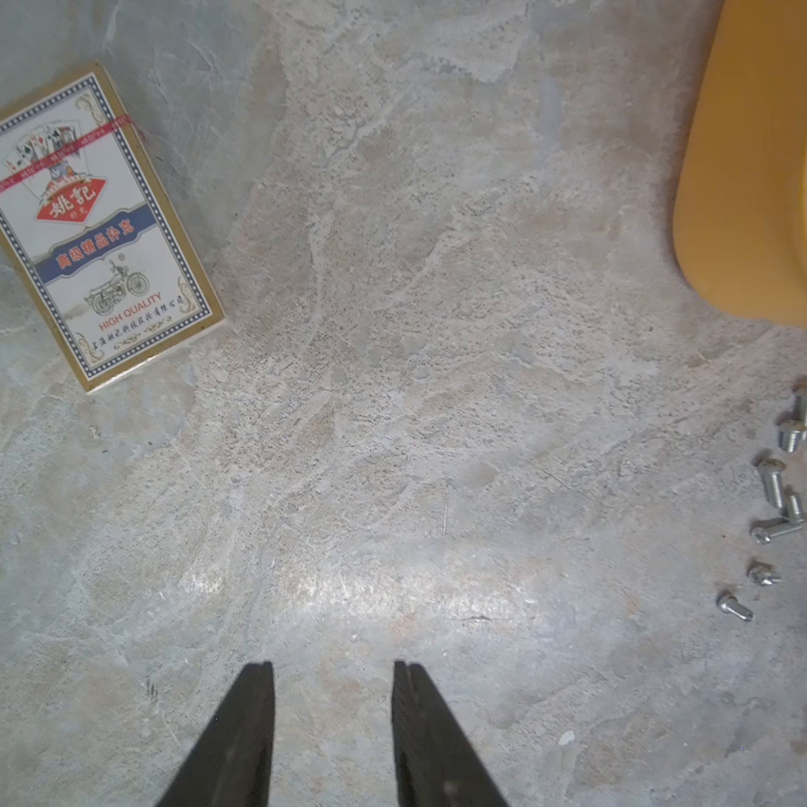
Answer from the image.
Checking alignment with the storage box near <744, 174>: does the arm go left or right? -> right
How much up-down offset separates the storage box near <744, 174> from the TCP's approach line in the tool frame? -> up 8.8 cm
I want to know how far the storage box near <744, 174> is from the camera. -> about 14.9 cm
